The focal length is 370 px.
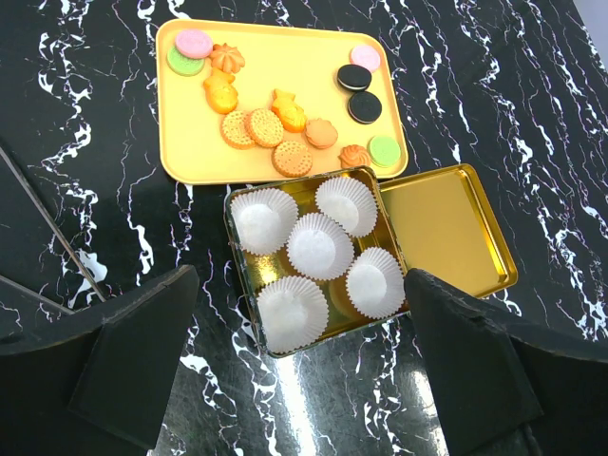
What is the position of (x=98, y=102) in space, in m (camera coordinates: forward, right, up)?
(0.418, -0.236, 0.148)

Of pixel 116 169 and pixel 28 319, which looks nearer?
pixel 28 319

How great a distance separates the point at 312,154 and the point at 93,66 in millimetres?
275

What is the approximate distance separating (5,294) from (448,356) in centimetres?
40.5

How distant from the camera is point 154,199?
0.41m

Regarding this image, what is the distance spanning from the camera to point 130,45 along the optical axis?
1.464 feet

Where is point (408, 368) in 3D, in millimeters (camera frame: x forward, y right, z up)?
(428, 119, -158)

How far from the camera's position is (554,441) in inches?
2.61

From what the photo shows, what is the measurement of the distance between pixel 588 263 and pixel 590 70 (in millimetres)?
367

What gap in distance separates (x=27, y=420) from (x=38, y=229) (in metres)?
0.38

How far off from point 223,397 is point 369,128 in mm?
370

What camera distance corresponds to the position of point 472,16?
2.015ft

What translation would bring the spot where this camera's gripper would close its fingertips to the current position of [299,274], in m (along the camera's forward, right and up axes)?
(0.243, -0.004, -0.026)

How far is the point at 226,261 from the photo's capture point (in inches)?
16.03

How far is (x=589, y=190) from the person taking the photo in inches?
22.64

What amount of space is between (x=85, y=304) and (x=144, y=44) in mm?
316

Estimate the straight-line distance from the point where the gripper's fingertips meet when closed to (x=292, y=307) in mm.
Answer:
233

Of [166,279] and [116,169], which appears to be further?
[116,169]

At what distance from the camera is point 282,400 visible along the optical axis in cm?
38.5

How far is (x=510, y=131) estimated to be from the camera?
56.6 centimetres

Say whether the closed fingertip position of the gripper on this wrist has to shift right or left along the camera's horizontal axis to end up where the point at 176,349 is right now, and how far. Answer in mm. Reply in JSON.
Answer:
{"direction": "left", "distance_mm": 44}

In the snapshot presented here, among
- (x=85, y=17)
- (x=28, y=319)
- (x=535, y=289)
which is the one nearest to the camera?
(x=28, y=319)

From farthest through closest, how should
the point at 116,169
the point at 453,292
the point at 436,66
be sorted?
the point at 436,66 → the point at 116,169 → the point at 453,292

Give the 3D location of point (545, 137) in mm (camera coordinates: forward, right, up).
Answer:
(582, 382, 150)

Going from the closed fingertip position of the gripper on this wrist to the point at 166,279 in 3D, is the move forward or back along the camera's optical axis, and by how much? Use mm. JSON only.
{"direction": "back", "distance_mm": 23}

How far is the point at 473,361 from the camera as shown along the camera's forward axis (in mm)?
94
